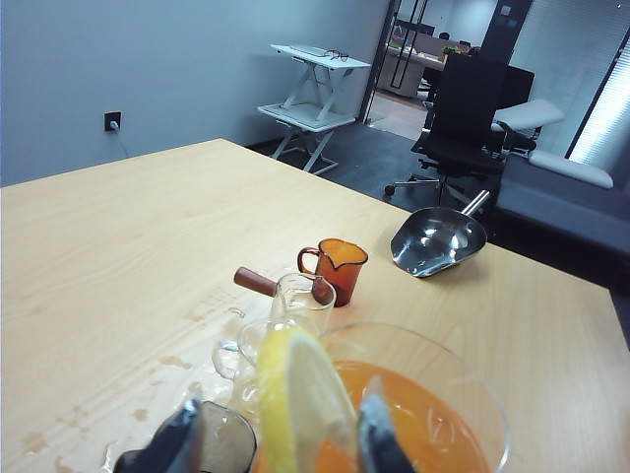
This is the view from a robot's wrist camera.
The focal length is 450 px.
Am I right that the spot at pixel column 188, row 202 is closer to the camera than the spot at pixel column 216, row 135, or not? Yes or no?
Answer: Yes.
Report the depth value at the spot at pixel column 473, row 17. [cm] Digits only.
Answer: 475
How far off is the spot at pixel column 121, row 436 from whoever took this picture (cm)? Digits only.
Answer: 32
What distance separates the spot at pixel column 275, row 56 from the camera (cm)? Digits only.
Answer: 299
